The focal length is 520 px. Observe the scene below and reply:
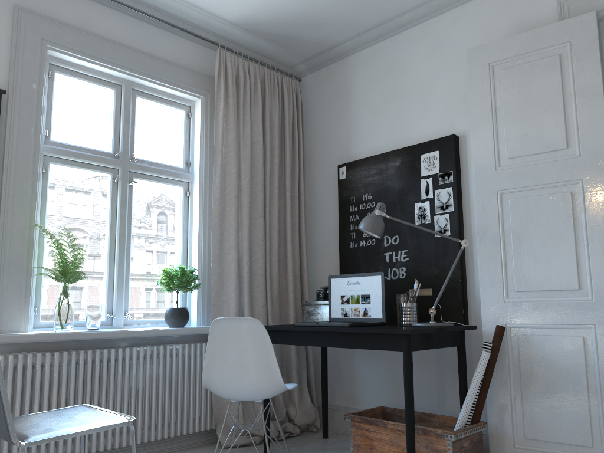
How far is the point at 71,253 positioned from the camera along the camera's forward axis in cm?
308

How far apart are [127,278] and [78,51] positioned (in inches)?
54.8

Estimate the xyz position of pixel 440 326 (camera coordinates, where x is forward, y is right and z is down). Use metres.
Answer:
(2.81, 0.75, 0.49)

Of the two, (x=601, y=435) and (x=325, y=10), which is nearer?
(x=601, y=435)

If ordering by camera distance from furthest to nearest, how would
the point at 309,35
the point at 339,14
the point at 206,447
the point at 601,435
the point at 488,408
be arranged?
the point at 309,35
the point at 339,14
the point at 206,447
the point at 488,408
the point at 601,435

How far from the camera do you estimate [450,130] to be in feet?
10.7

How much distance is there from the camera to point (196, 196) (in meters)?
3.64

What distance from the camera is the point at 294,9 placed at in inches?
136

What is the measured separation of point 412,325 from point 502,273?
0.57 m

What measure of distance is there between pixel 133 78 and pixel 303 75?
1.45 metres

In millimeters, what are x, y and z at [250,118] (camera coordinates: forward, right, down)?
(3738, -365, -838)

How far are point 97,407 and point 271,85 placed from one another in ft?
8.56

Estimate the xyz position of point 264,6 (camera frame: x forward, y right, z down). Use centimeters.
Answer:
(342, -24, -150)

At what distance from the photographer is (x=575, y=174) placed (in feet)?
8.64

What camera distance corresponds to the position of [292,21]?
3597mm

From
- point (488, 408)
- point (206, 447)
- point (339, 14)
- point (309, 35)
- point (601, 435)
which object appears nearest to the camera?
point (601, 435)

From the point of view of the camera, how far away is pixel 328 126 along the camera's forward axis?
159 inches

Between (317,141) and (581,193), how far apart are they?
6.68ft

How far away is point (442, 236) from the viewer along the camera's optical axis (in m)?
2.97

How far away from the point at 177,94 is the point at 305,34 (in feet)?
3.34

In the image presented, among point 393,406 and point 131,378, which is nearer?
point 131,378

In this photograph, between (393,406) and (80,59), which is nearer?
(80,59)

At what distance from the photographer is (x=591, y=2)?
271 centimetres
